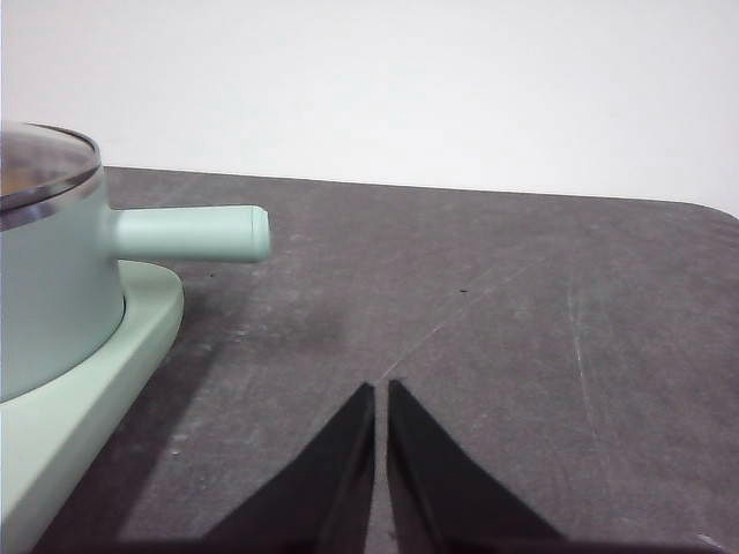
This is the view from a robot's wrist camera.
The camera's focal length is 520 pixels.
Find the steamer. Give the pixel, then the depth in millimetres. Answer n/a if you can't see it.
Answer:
(x=52, y=290), 242 mm
